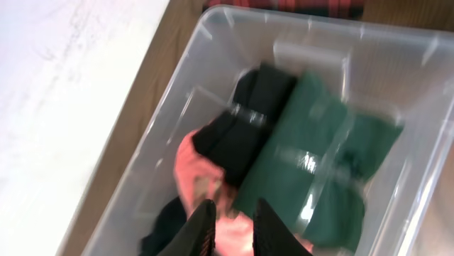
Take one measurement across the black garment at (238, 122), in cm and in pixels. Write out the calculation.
Real size ≈ 15.0 cm
Endpoints: (215, 163), (272, 66)
Apparent size = √((272 - 215)² + (163 - 66)²) = 113 px
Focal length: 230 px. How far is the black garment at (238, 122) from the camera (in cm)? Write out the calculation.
Distance = focal length · real size / apparent size = 230 · 15.0 / 113 = 30.5 cm
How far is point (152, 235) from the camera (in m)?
0.32
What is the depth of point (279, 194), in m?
0.24
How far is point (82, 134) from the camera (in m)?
0.45
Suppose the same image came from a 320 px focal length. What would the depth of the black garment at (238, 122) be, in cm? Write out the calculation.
Distance = focal length · real size / apparent size = 320 · 15.0 / 113 = 42.5 cm
